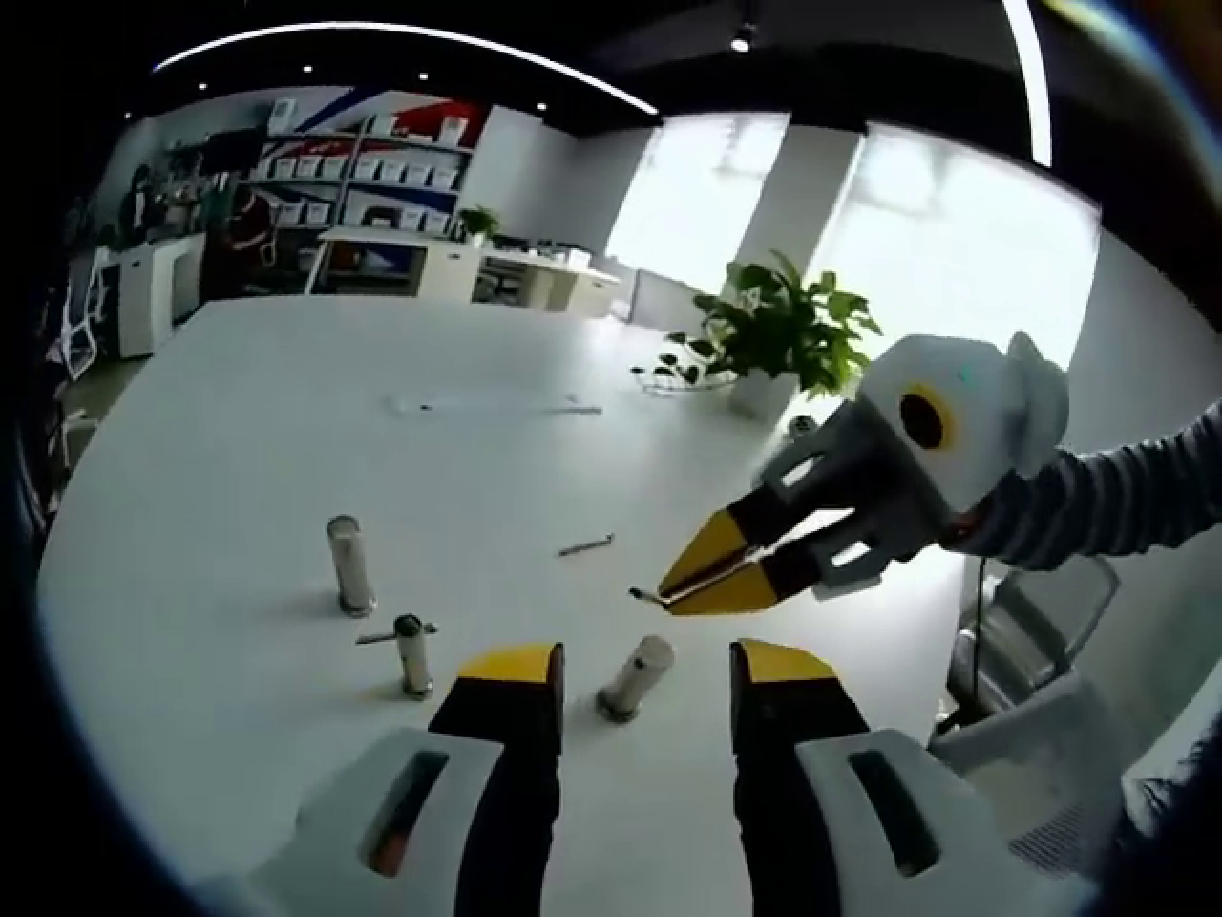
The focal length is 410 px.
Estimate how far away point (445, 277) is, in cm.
231.6
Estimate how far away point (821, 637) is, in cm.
31.9
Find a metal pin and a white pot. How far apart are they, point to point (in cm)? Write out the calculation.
Metal pin: at (587, 545), depth ~ 32.7 cm
White pot: at (760, 396), depth ~ 82.0 cm
Gap across the image ~ 36.9 cm
Depth gap = 82.0 - 32.7 = 49.3 cm
Total distance = sqrt(gap across the image**2 + depth gap**2) = sqrt(36.9**2 + 49.3**2) = 61.6 cm
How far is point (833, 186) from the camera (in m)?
2.024
